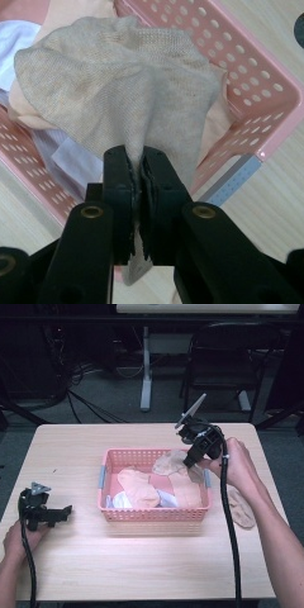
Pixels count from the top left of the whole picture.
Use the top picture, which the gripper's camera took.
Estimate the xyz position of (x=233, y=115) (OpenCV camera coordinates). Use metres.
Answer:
(0.084, -0.038, 0.307)

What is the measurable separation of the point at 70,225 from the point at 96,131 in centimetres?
6.9

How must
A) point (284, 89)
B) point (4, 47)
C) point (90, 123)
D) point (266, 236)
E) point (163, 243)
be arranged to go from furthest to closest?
point (266, 236)
point (4, 47)
point (284, 89)
point (90, 123)
point (163, 243)

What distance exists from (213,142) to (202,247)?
248 millimetres

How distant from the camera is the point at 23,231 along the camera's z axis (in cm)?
27.2

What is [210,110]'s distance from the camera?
0.976 feet

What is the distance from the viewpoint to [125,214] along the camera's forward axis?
0.261ft

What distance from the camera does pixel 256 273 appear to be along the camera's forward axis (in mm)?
55

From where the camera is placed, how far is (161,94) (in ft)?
0.427

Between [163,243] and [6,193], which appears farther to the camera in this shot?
[6,193]

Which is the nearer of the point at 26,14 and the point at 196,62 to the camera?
the point at 196,62

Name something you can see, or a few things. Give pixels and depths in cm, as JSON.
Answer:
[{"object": "pink basket", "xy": [259, 76], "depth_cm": 25.4}, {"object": "beige sock", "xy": [119, 81], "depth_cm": 11.9}]

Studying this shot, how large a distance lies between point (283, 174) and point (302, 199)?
0.110 feet

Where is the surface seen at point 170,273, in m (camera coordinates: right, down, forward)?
(0.018, 0.127, 0.294)

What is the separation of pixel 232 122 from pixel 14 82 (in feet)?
0.753

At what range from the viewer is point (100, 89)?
12.3 centimetres

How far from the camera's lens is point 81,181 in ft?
0.844

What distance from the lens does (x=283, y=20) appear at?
1.077 feet
